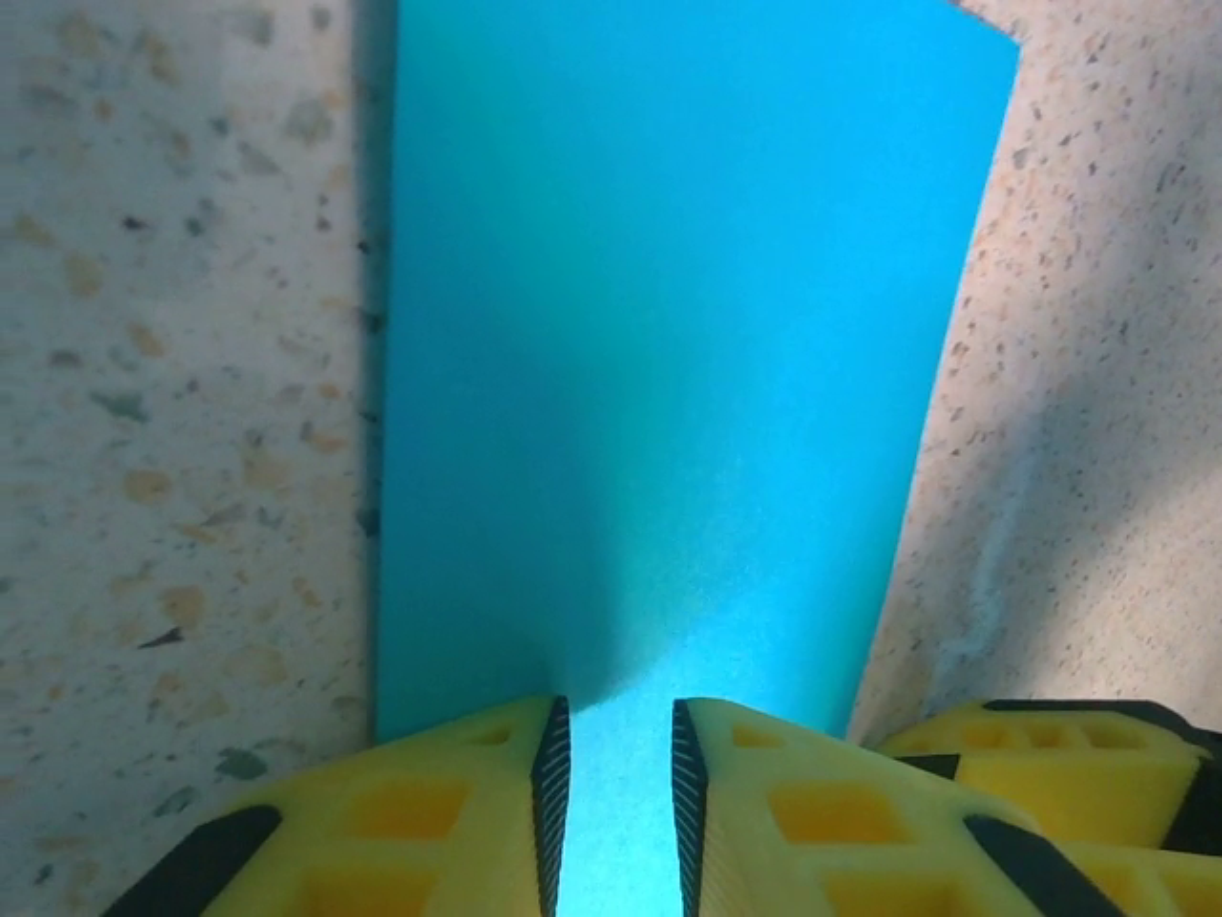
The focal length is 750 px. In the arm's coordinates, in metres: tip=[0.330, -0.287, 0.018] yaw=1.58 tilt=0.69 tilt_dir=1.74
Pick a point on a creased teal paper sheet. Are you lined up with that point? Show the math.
Creased teal paper sheet: pixel (684, 218)
Going straight down, the gripper lands at: (595, 707)
Error right in the picture ~ 0.013 m
Error up in the picture ~ 0.061 m
Picture right, in the arm's axes = (cos(yaw), sin(yaw)) = (cos(1.58), sin(1.58)) = (-0.009, 1.000)
Picture up, in the arm's axes = (-sin(yaw), cos(yaw)) = (-1.000, -0.009)
Move = error right * picture right + error up * picture up = 0.013 * (-0.009, 1.000) + 0.061 * (-1.000, -0.009) = (-0.061, 0.012) m
Target = tip + move = (0.330, -0.287) + (-0.061, 0.012) = (0.269, -0.275) m
Distance to move = sqrt((-0.061)**2 + 0.012**2) = 0.062 m
Lined up (within 0.02 m)? 0.062 >= 0.02, so no
